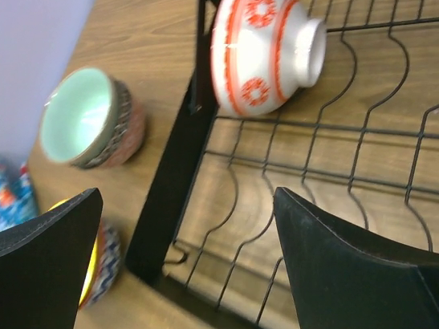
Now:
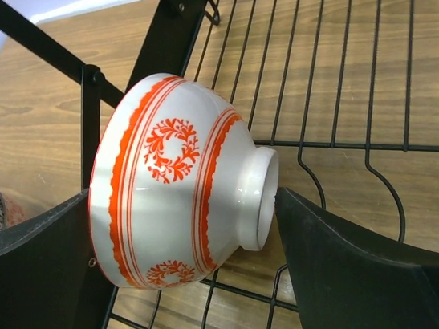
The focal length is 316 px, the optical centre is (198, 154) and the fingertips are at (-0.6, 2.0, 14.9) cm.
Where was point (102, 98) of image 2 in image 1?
out of view
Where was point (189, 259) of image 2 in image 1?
[267, 78]
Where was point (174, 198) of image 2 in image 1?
[261, 36]
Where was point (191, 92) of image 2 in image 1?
out of view
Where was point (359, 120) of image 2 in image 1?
[389, 13]
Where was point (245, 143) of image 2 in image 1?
[303, 14]
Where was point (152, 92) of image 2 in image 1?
out of view
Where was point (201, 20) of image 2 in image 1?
out of view
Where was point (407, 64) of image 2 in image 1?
out of view
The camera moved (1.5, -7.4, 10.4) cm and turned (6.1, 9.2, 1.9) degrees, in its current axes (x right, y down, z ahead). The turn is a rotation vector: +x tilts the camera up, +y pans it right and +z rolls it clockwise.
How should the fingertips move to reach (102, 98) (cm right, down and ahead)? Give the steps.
Same point in image 1: out of view, so can't triangulate
Depth by eye ~ 17.7 cm
Right of the camera = (x - centre x) * depth / focal length = (102 - 198) * 17.7 / 316 = -5.4 cm
Down from the camera = (y - centre y) * depth / focal length = (98 - 154) * 17.7 / 316 = -3.1 cm
From the fingertips = (right, down, depth) - fingertips = (-5.4, -3.1, 17.7) - (-0.6, 2.0, 14.9) = (-4.8, -5.1, 2.8) cm
Between the fingers? no
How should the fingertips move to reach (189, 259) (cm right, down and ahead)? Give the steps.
Same point in image 1: (267, 78)
Lens distortion: small
Without the rotation = (267, 78) rotated by (-6.1, -9.2, -1.9) degrees = (212, 113)
Parallax in y = 113 - 259 = -146 px
Pixels from centre = 113 - 154 = -41 px
Depth = (focal length * move down - pixels from centre * move ahead) / parallax = (316 * (-7.4) - (-41) * 10.4) / (-146) = (-2338.4 - (-426.4)) / (-146) = -1912 / (-146) = 13.1 cm
Right of the camera = (x - centre x) * depth / focal length = (189 - 198) * 13.1 / 316 = -0.4 cm
Down from the camera = (y - centre y) * depth / focal length = (259 - 154) * 13.1 / 316 = 4.4 cm
From the fingertips = (right, down, depth) - fingertips = (-0.4, 4.4, 13.1) - (-0.6, 2.0, 14.9) = (0.2, 2.4, -1.8) cm
Between the fingers? maybe
